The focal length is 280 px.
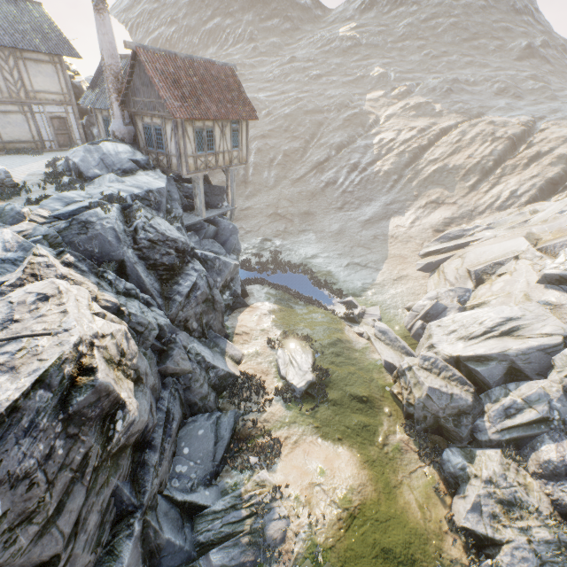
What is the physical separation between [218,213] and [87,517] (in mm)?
18258

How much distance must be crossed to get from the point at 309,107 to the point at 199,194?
144 feet

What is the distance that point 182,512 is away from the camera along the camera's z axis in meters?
8.44

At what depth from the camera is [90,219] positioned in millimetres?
9859

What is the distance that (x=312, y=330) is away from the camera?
1852 cm

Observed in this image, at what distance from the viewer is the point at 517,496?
9695mm

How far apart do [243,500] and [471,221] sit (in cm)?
3232

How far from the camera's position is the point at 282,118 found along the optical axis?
50.2 m

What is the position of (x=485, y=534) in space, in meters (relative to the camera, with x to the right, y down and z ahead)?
(6.71, 8.36, 9.44)

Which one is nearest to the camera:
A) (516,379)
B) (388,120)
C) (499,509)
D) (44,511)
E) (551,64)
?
(44,511)

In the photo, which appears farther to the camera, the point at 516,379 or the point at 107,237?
the point at 516,379

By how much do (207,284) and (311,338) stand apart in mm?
7145

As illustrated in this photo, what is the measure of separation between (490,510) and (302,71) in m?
80.3

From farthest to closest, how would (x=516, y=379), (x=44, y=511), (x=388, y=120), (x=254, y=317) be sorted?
1. (x=388, y=120)
2. (x=254, y=317)
3. (x=516, y=379)
4. (x=44, y=511)

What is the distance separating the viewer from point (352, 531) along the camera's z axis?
29.2ft

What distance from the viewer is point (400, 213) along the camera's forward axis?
3353 centimetres

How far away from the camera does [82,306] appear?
19.8 feet

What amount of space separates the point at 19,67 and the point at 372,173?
3504 centimetres

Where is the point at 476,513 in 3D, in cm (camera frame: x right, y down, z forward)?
(666, 795, 980)

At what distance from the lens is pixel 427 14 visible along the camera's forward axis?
254ft

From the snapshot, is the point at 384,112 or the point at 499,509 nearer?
the point at 499,509

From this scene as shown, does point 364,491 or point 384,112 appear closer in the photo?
point 364,491

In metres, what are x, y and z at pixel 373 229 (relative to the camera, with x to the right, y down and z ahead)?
(10.25, -6.21, 32.31)
